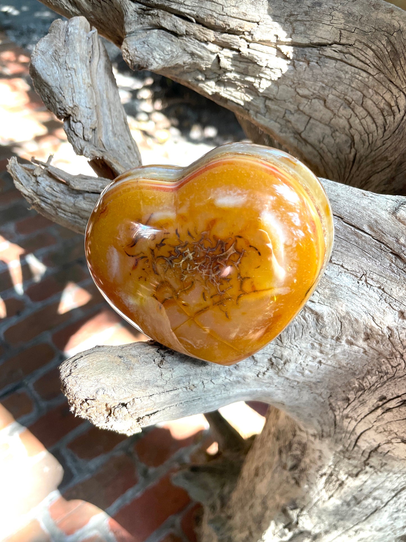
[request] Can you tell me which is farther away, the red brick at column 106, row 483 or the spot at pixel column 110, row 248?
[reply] red brick at column 106, row 483
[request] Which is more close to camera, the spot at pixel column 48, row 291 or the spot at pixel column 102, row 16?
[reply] spot at pixel column 102, row 16
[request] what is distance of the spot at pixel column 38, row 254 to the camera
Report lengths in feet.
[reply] 5.2
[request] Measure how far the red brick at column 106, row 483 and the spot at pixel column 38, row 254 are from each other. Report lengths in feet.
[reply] 2.0
